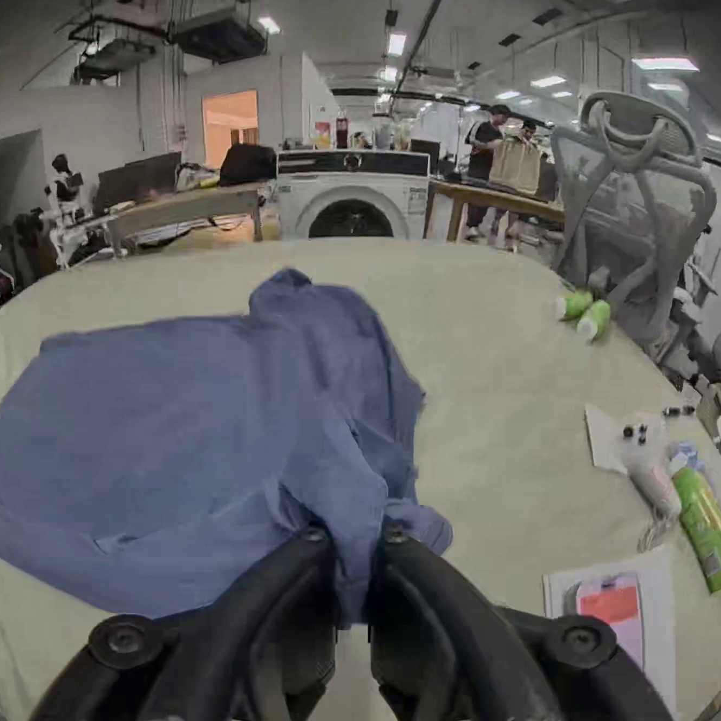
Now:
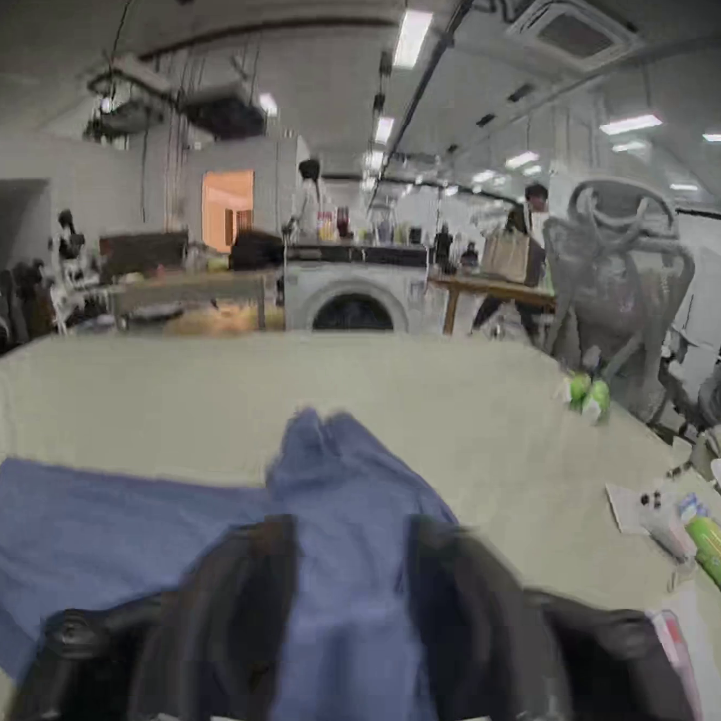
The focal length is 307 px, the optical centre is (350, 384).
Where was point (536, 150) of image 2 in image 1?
[564, 74]
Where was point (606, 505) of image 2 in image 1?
[582, 429]
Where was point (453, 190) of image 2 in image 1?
[475, 108]
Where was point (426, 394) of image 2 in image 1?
[403, 294]
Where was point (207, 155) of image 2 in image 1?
[206, 80]
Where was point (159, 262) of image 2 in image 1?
[152, 187]
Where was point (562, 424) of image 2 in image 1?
[551, 337]
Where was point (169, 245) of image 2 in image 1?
[165, 170]
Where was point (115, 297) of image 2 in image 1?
[110, 227]
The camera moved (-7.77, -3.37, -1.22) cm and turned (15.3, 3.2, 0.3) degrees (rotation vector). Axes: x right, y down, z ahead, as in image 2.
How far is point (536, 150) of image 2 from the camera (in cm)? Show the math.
Same point in image 1: (564, 74)
Lens distortion: too large to triangulate
Estimated depth ≈ 469.2 cm
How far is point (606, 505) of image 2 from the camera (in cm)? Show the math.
Same point in image 1: (582, 429)
Lens distortion: too large to triangulate
Estimated depth ≈ 29.0 cm
